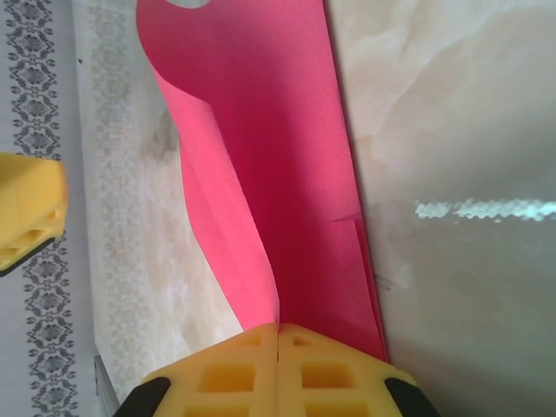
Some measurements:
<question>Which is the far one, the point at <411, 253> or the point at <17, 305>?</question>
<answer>The point at <17, 305>.</answer>
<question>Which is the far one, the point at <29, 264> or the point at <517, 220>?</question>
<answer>The point at <29, 264>.</answer>
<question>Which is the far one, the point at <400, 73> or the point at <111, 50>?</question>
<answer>The point at <111, 50>.</answer>
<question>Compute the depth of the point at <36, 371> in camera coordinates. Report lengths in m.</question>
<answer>0.605 meters.</answer>
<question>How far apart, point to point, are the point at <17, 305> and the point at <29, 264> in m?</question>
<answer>0.073 meters.</answer>
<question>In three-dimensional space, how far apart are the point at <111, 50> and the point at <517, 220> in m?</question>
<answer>0.368 meters.</answer>
